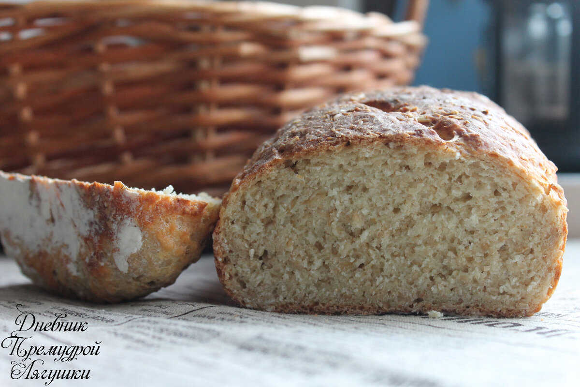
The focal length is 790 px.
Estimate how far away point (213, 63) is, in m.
0.329
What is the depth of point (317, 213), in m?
0.250
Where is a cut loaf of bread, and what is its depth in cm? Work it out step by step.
Location: (396, 211)
Edge pixels: (219, 220), (564, 202)
Size in pixels = √((564 − 219)² + (220 − 202)²) = 345 px
Real size ≈ 10.8 cm
Distance = focal length × real size ÷ size in pixels = 790 × 10.8 ÷ 345 = 24.7 cm
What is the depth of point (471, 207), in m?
0.243
